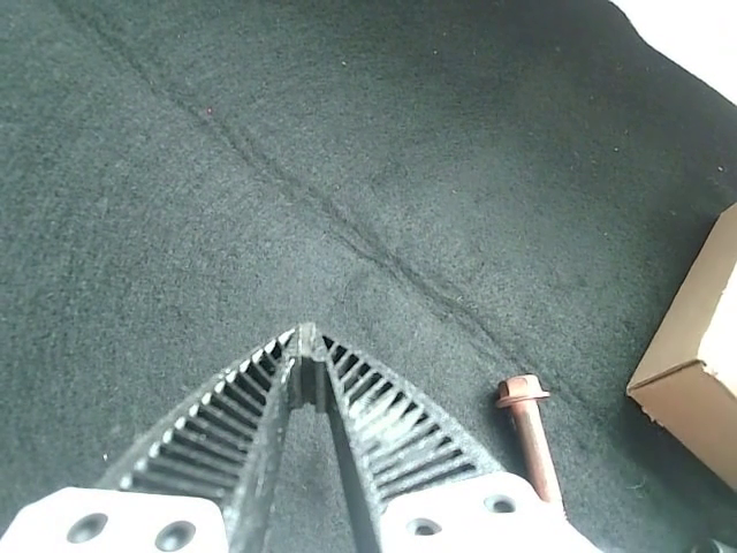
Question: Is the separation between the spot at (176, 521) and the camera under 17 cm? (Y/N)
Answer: Y

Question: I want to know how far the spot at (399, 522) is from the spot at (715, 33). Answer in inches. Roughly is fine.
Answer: Somewhere around 15 in.

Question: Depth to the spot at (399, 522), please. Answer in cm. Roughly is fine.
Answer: The depth is 7 cm.

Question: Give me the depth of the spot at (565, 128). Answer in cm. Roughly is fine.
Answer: I'd estimate 29 cm.

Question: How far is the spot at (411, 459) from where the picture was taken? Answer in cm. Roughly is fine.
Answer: I'd estimate 9 cm.

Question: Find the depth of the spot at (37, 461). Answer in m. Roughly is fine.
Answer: Roughly 0.15 m from the viewpoint.

